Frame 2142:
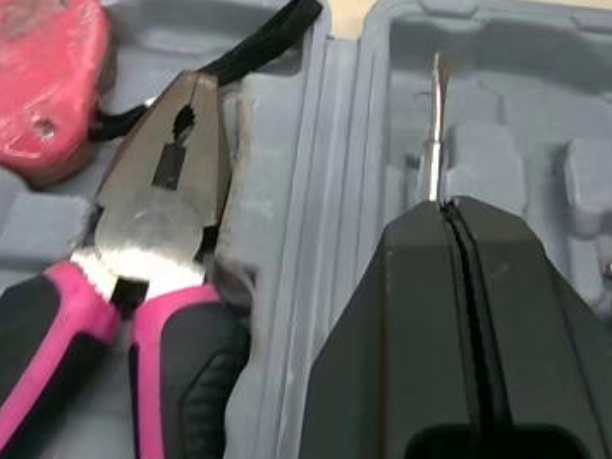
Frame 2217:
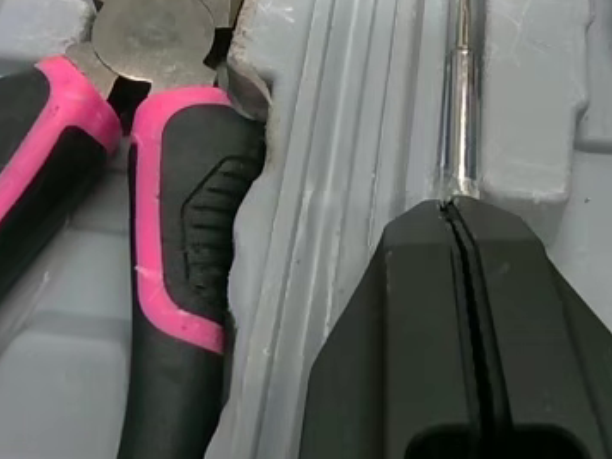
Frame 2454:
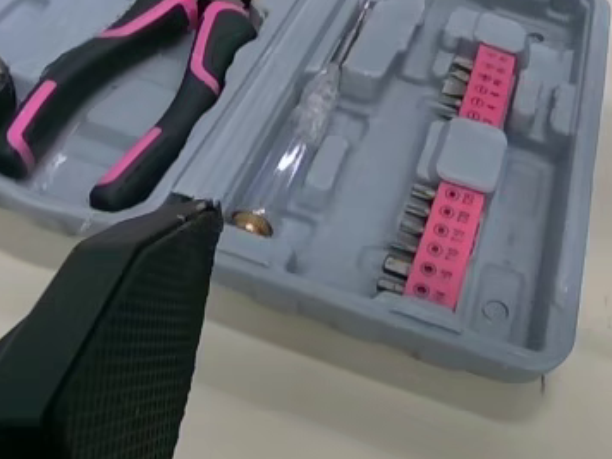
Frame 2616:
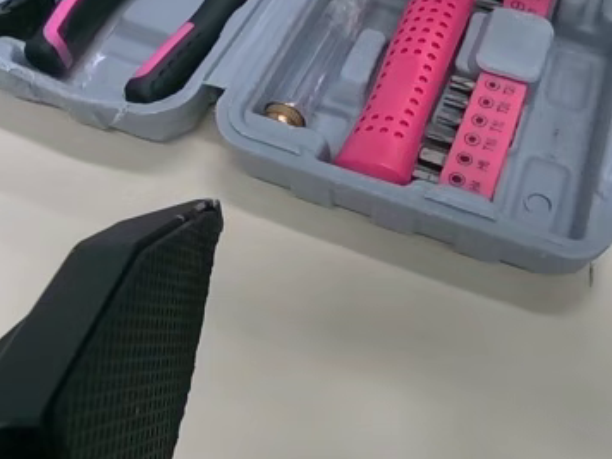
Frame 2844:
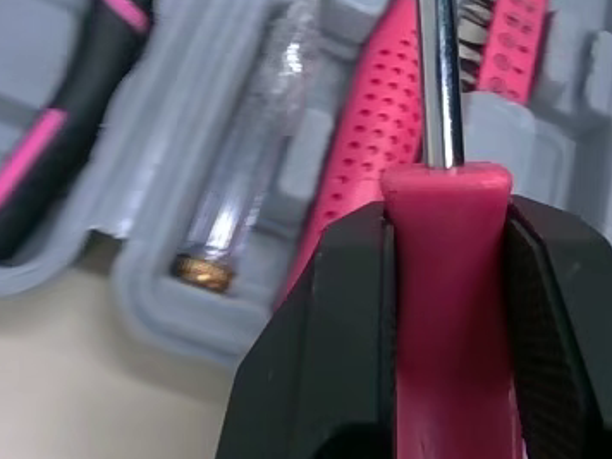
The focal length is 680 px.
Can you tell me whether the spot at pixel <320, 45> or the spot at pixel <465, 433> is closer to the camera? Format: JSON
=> {"value": "spot at pixel <465, 433>"}
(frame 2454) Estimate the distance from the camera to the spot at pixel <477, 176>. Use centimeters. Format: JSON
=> {"value_cm": 22.5}
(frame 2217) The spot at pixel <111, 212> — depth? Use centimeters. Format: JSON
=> {"value_cm": 12.4}
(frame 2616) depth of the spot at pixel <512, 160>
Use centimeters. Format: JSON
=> {"value_cm": 20.1}
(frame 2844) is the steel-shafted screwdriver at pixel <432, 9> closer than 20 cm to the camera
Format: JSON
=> {"value": true}
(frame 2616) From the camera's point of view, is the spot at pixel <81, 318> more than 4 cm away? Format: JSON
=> {"value": true}
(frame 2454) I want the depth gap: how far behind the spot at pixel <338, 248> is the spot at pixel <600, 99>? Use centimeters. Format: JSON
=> {"value_cm": 3.3}
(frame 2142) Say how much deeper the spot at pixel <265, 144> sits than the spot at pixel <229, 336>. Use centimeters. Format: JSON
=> {"value_cm": 2.1}
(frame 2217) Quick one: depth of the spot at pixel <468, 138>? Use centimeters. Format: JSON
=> {"value_cm": 11.5}
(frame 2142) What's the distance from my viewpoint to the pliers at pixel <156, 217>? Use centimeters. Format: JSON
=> {"value_cm": 14.9}
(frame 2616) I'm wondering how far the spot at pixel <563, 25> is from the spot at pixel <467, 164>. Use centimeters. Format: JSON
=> {"value_cm": 7.9}
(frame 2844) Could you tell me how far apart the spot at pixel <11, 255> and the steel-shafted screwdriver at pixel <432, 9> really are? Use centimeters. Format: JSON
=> {"value_cm": 10.5}
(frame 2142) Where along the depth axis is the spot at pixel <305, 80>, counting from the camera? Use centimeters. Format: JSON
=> {"value_cm": 16.7}
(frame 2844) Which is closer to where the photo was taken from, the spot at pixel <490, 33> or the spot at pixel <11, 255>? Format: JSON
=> {"value": "spot at pixel <11, 255>"}
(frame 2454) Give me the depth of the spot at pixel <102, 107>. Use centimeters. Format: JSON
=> {"value_cm": 24.3}
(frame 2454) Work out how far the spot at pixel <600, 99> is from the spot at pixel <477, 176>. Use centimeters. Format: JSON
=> {"value_cm": 7.0}
